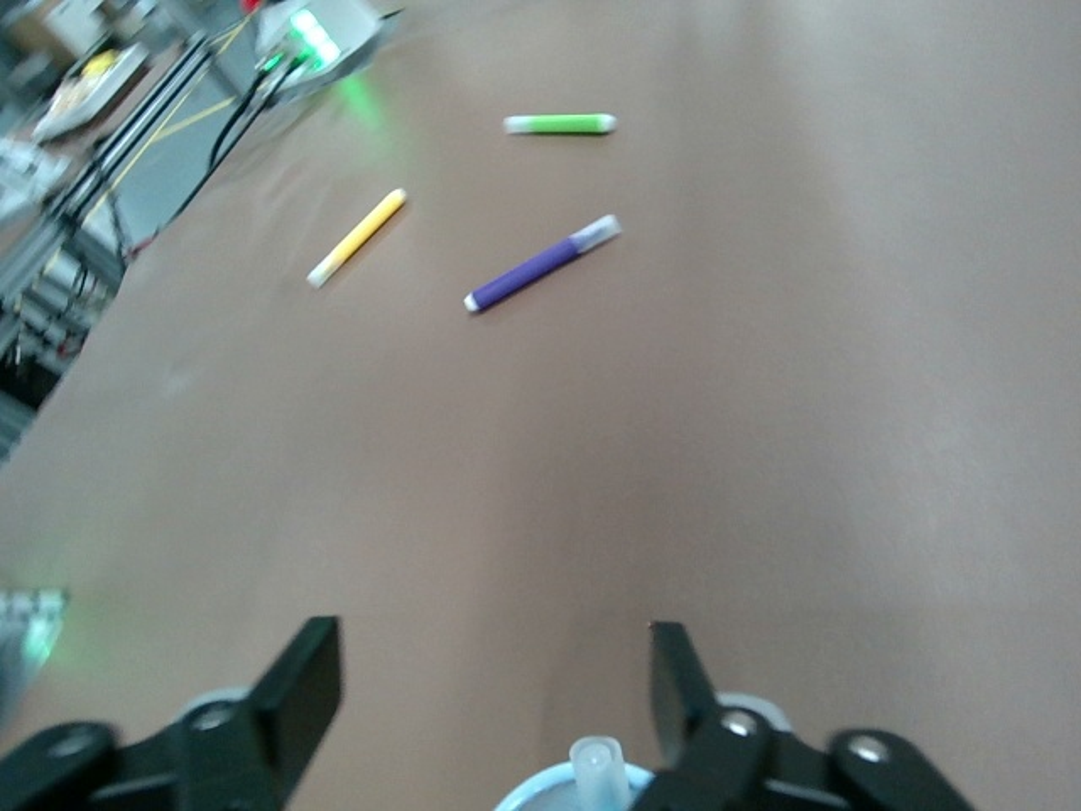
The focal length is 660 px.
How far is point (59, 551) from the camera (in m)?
0.581
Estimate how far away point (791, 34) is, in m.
0.561
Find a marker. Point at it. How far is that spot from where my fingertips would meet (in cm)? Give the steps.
Where the fingertips would meet: pixel (501, 646), depth ≈ 16.4 cm
Marker: pixel (595, 235), depth ≈ 50.0 cm
Forward = object depth − fingertip depth = 50.0 − 16.4 = 33.6 cm
Right of the fingertips ≈ 5.0 cm
Down from the fingertips ≈ -19.2 cm
Straight-line distance = √(forward² + right² + down²) = √(33.6² + 5.0² + (-19.2)²) = 39.0 cm
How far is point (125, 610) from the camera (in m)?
0.493
